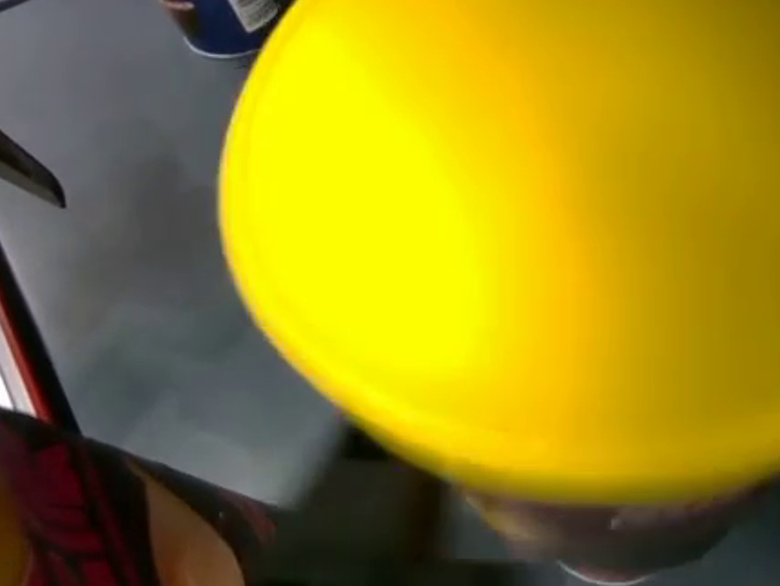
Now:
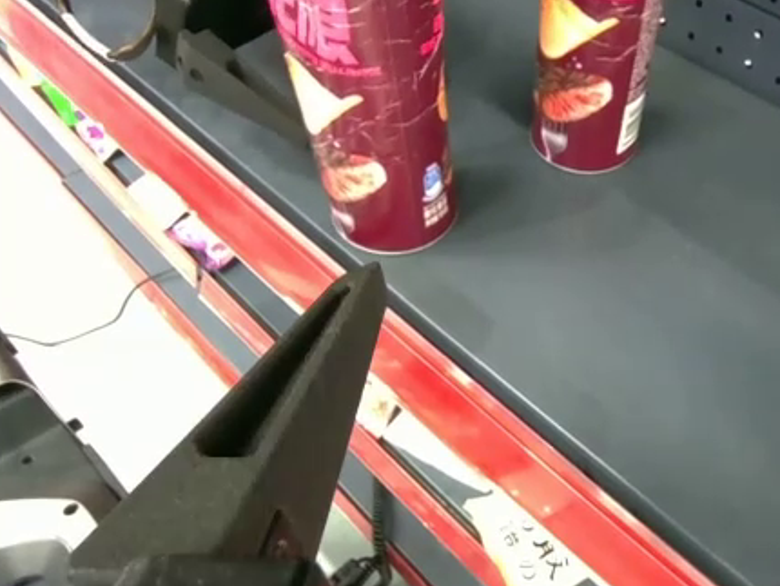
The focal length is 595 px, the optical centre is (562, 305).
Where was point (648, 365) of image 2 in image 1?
out of view
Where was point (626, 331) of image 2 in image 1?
out of view
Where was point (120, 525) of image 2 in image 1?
on the gripper
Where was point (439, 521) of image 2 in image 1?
out of view
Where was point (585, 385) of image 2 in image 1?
out of view
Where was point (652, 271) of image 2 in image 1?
out of view
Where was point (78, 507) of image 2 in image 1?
out of view
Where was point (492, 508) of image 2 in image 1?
out of view
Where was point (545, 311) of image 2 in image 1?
out of view
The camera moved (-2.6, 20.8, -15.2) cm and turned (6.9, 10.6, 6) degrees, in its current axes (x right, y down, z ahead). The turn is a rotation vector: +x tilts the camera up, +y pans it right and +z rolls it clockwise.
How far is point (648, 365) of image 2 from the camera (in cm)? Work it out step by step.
Match in image 1: out of view, so can't triangulate
Depth ~ 27.3 cm
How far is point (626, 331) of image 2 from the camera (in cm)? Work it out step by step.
Match in image 1: out of view, so can't triangulate
Depth ~ 28.3 cm
